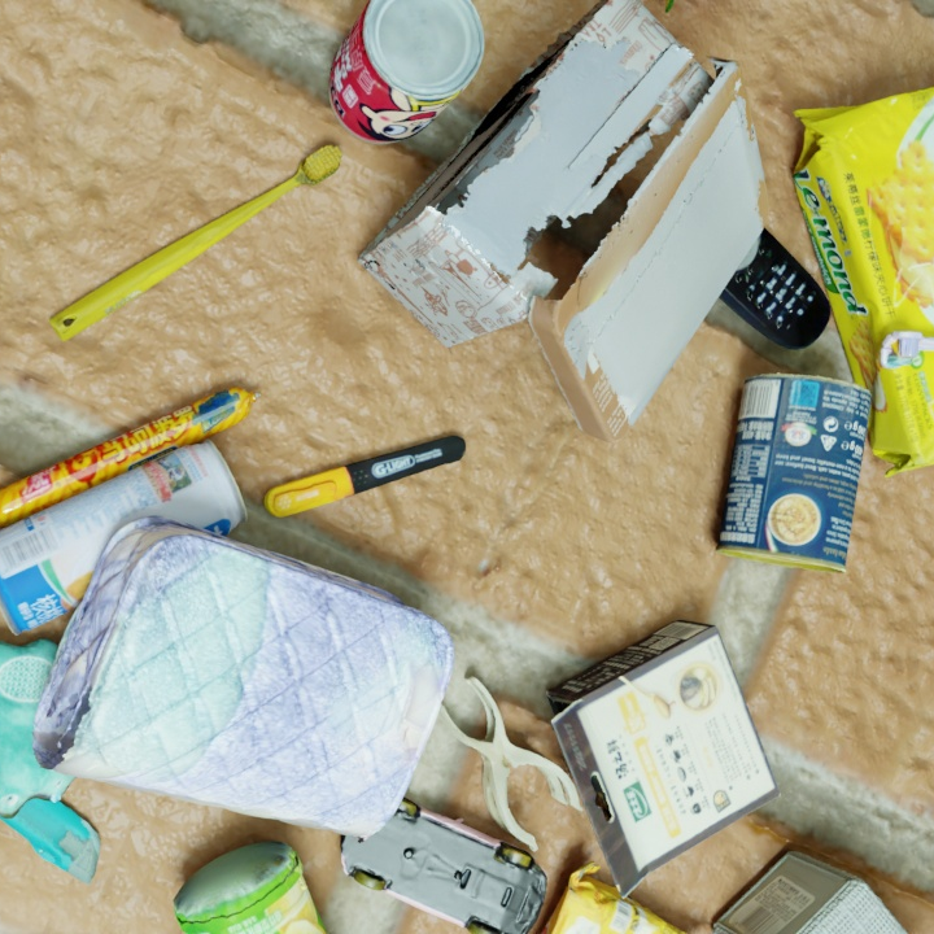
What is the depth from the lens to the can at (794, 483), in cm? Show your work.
Opposite edges: (811, 377), (780, 565)
Real span across the line of sight: about 11.5 cm
Apparent span = sqrt((811 - 780)^2 + (565 - 377)^2) = 191 px
Focal length: about 1190 px
Depth = focal length * real span / apparent span = 1190 * 11.5 / 191 = 71.6 cm
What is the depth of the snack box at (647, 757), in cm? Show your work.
Opposite edges: (621, 649), (698, 843)
Real span across the line of sight: about 12.3 cm
Apparent span = sqrt((698 - 621)^2 + (843 - 649)^2) = 209 px
Depth = focal length * real span / apparent span = 1190 * 12.3 / 209 = 70.0 cm
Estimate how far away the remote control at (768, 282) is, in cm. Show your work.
Opposite edges: (746, 257), (824, 330)
Real span across the line of sight: about 6.6 cm
Apparent span = sqrt((824 - 746)^2 + (330 - 257)^2) = 107 px
Depth = focal length * real span / apparent span = 1190 * 6.6 / 107 = 73.4 cm
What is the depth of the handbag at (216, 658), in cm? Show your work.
Opposite edges: (64, 631), (427, 743)
Real span across the line of sight: about 19.5 cm
Apparent span = sqrt((427 - 64)^2 + (743 - 631)^2) = 380 px
Depth = focal length * real span / apparent span = 1190 * 19.5 / 380 = 61.1 cm
